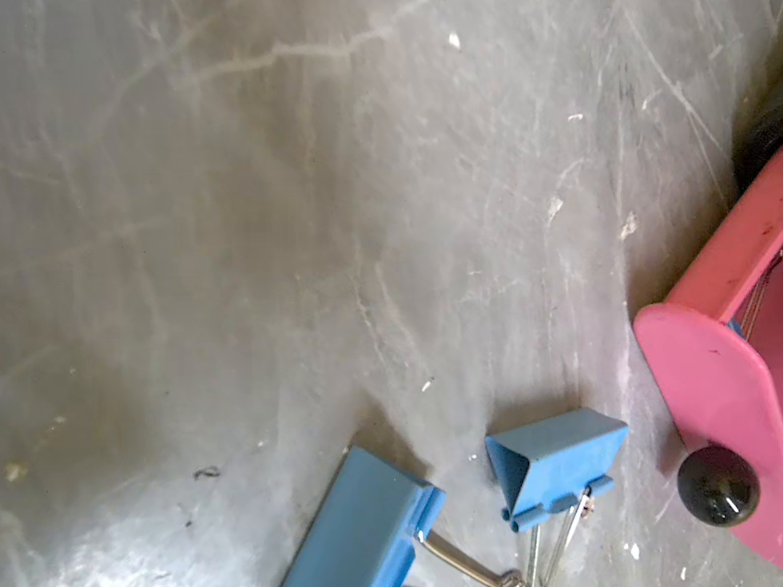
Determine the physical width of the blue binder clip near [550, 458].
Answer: 2.9 centimeters
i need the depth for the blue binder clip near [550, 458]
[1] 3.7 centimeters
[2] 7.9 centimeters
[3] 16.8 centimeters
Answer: 3
